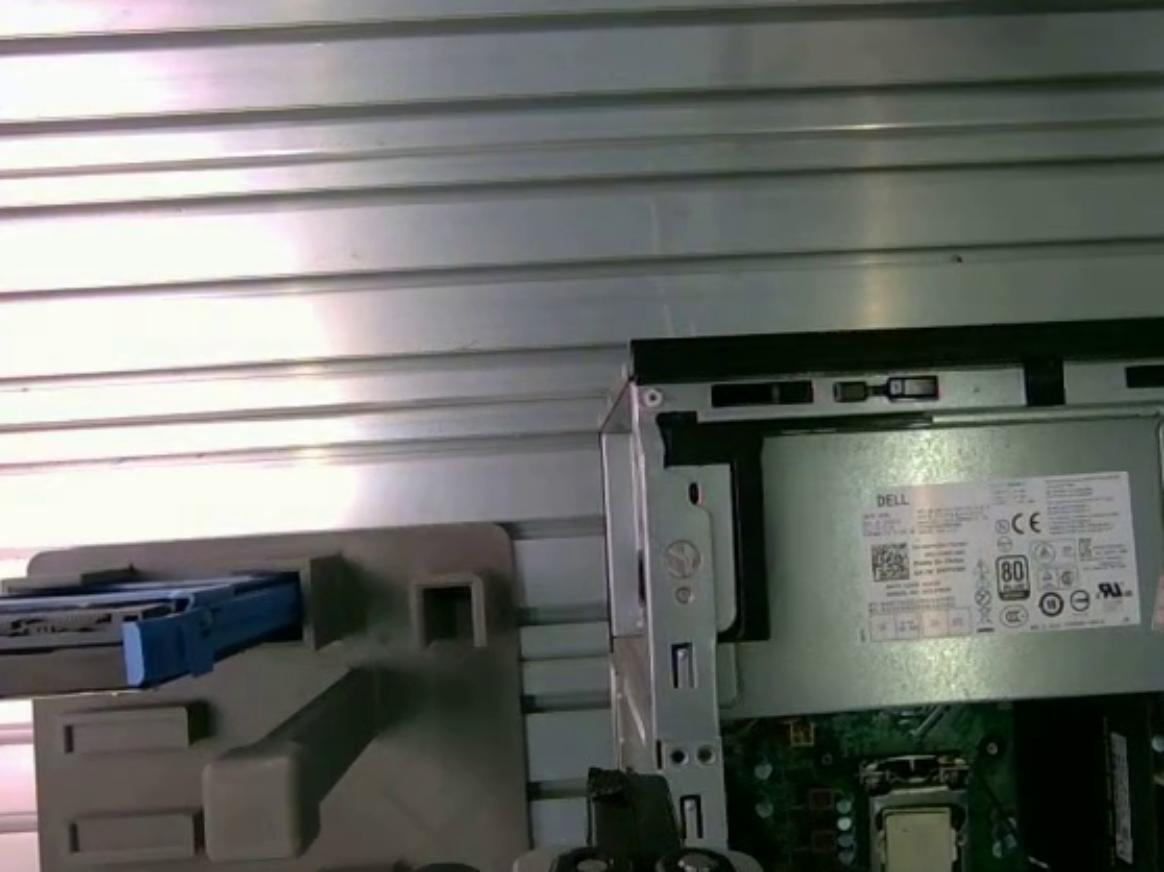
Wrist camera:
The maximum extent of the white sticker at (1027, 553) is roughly 0.075m.
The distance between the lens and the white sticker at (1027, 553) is 0.225m.
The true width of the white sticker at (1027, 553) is 0.041m.
